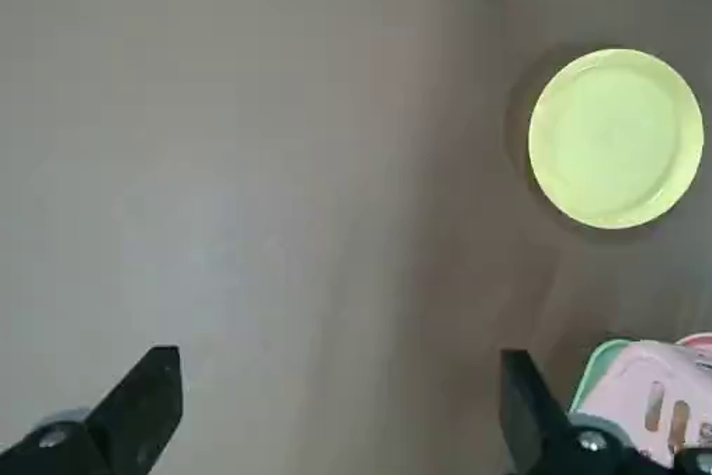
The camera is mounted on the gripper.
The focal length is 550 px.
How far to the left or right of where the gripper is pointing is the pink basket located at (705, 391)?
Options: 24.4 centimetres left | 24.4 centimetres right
24.4 centimetres right
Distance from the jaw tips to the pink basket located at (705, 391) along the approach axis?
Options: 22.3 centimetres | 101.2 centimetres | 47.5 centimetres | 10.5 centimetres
22.3 centimetres
